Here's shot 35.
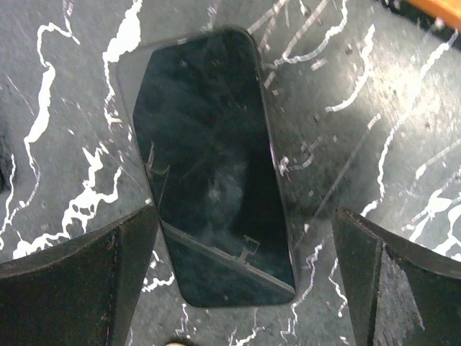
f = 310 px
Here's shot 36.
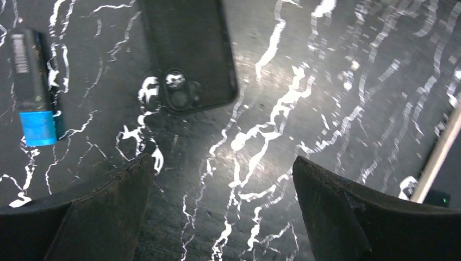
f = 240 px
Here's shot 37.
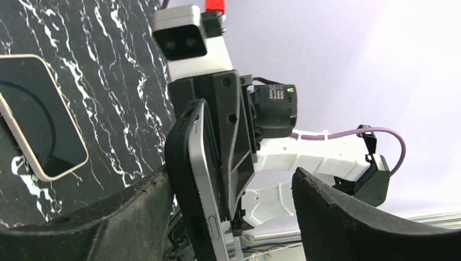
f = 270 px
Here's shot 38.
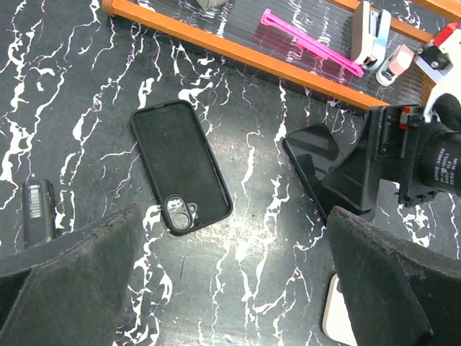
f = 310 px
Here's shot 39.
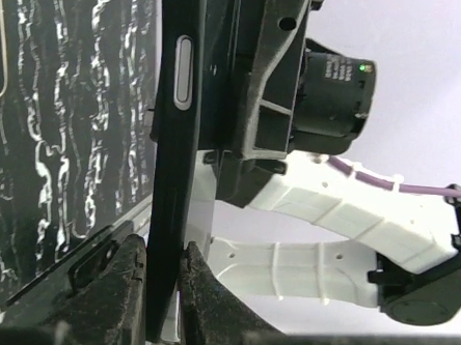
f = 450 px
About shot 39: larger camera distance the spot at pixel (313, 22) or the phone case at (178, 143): The spot at pixel (313, 22)
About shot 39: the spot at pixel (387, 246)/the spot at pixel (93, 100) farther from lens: The spot at pixel (93, 100)
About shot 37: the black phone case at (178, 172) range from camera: 13.4 centimetres
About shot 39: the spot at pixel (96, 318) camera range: 7.4 centimetres
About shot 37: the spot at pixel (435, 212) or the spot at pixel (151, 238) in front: The spot at pixel (151, 238)
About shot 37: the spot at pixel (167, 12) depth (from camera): 22.4 centimetres
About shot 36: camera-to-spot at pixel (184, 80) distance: 23.4 centimetres
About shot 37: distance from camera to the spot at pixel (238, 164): 23.6 centimetres
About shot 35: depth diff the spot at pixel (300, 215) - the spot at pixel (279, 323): -2.5 centimetres
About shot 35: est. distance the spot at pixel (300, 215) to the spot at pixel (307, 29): 9.1 centimetres
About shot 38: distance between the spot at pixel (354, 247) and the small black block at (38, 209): 30.0 centimetres
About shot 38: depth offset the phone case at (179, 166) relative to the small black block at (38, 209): 5.3 centimetres
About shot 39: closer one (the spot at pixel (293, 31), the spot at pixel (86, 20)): The spot at pixel (293, 31)
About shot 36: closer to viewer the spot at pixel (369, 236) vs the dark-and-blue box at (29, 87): The spot at pixel (369, 236)
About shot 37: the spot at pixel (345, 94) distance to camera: 73.2 centimetres
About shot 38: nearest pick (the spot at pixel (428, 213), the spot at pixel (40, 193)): The spot at pixel (40, 193)
